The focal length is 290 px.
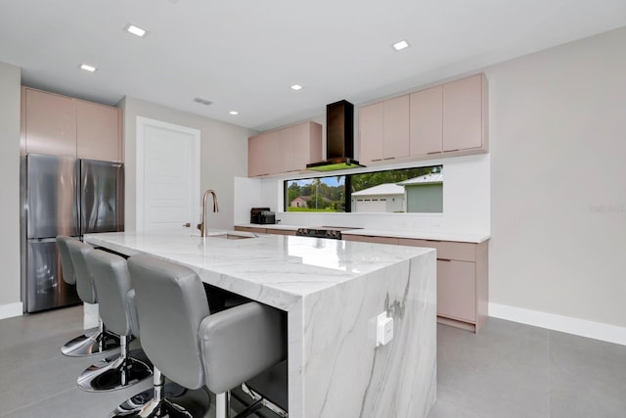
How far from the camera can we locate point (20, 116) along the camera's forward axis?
317cm

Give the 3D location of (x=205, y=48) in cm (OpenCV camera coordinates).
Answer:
(-103, -155, 281)

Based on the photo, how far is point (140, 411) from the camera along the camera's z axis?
5.09 feet

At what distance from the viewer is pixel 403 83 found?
3.58 meters

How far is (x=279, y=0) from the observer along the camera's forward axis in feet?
7.09

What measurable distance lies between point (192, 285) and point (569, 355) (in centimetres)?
287

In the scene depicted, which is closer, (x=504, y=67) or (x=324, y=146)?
(x=504, y=67)

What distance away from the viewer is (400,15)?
91.0 inches

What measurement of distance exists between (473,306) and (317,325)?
2453 millimetres

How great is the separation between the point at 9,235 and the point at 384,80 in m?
4.49

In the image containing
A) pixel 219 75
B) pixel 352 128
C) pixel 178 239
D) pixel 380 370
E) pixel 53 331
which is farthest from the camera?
pixel 352 128

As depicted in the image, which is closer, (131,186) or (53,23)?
(53,23)

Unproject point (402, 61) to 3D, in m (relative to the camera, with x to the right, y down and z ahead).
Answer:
(0.93, -1.54, 3.03)

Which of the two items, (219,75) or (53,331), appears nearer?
(53,331)

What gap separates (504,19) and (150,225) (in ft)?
15.3

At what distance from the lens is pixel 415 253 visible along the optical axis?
5.09ft

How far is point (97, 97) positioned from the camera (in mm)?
3959

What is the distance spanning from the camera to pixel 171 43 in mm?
2717

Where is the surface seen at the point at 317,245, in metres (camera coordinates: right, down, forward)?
(0.03, 0.24, 1.91)

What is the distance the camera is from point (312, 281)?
3.08ft

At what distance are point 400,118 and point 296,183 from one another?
2355mm

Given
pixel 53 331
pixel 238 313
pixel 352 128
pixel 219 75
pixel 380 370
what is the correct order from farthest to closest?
pixel 352 128, pixel 219 75, pixel 53 331, pixel 380 370, pixel 238 313

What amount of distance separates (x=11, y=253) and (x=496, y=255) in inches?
204
